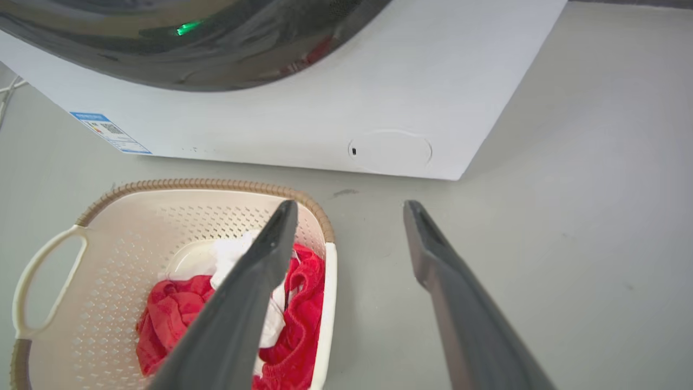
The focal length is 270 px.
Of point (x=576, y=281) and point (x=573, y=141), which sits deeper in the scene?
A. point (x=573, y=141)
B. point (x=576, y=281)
A.
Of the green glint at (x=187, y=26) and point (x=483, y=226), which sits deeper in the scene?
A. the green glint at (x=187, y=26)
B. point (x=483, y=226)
B.
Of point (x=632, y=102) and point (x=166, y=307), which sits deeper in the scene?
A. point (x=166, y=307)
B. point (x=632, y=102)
B.
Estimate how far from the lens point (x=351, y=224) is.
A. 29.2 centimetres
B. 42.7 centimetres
B.
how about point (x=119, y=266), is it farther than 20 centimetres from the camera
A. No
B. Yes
B.
